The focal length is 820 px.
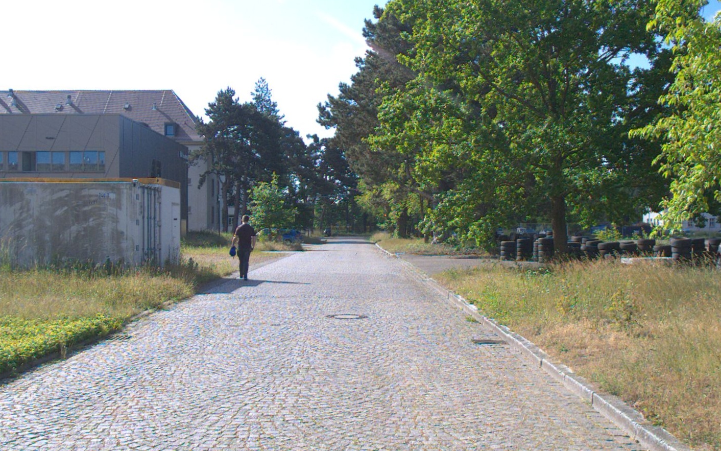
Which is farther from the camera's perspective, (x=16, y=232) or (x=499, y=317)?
(x=16, y=232)

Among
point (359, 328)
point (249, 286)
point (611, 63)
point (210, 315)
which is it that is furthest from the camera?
point (611, 63)

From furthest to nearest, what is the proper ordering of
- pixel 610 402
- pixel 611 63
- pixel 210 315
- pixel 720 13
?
1. pixel 611 63
2. pixel 210 315
3. pixel 720 13
4. pixel 610 402

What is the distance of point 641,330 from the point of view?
9755 mm

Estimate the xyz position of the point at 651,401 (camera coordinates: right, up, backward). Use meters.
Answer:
(2.39, -1.39, -6.86)

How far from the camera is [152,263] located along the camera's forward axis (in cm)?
2185

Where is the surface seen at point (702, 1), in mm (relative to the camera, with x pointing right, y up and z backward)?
(3366, 2099, -8190)

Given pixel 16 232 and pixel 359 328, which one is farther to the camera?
pixel 16 232

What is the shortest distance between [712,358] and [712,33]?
3124 millimetres

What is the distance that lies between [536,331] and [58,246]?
14495mm

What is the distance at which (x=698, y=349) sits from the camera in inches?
332

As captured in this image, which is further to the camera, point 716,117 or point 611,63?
point 611,63

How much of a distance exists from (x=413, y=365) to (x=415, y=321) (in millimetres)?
4688

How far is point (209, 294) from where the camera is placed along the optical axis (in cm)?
1887

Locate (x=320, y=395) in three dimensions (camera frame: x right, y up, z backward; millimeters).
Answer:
(-372, -1507, -7682)

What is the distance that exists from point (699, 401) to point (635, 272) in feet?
23.9

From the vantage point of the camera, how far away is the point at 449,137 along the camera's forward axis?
2581 centimetres

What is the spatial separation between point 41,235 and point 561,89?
643 inches

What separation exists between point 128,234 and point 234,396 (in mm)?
14646

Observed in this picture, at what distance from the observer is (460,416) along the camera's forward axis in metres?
6.89

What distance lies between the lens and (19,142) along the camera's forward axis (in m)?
65.7

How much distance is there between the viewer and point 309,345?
10977 millimetres

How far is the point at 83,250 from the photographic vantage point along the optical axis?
70.3 ft
